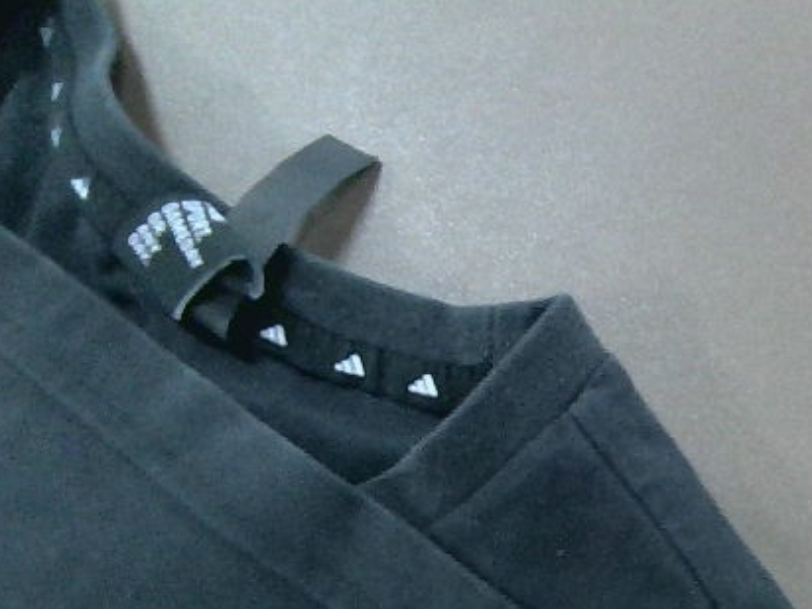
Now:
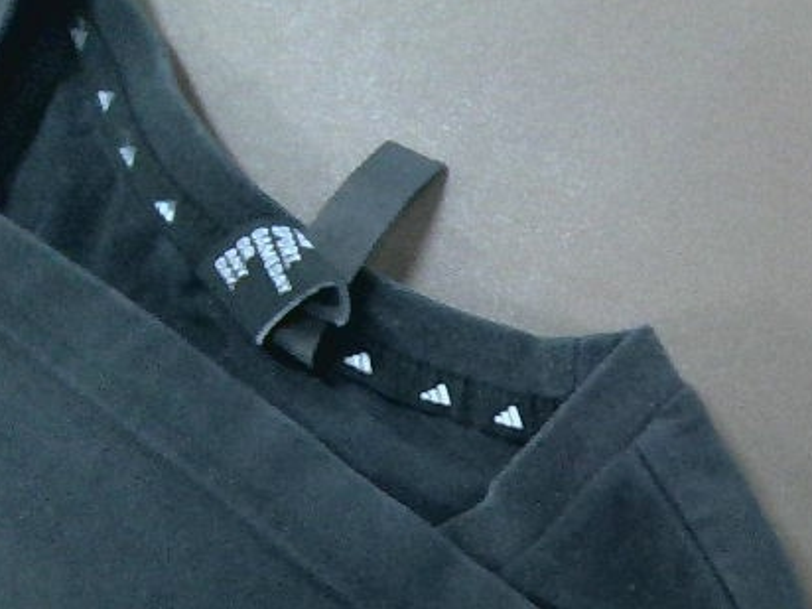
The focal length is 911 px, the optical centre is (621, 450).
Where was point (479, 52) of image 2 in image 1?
[459, 68]
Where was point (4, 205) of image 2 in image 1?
out of view
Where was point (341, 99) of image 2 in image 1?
[321, 108]
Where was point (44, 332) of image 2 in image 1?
[1, 314]
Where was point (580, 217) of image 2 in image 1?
[546, 227]
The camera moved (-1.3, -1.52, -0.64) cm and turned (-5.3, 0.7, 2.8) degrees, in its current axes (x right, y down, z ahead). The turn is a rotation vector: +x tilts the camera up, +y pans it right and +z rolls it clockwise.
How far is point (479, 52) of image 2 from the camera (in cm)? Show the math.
Match in image 1: (459, 68)
Lens distortion: small
With the camera's turn undone = (459, 68) rotated by (5.3, -0.7, -2.8) degrees = (419, -27)
Shift in y = -27 - 52 = -79 px
Pixels from centre = -27 - 450 = -477 px
Depth = (focal length * move down - pixels from centre * move ahead) / shift = (911 * (-1.52) - (-477) * (-0.64)) / (-79) = (-1384.72 - 305.28) / (-79) = -1690 / (-79) = 21.4 cm
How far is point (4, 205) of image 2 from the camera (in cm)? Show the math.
Match in image 1: out of view, so can't triangulate
Estimated depth ~ 22.1 cm
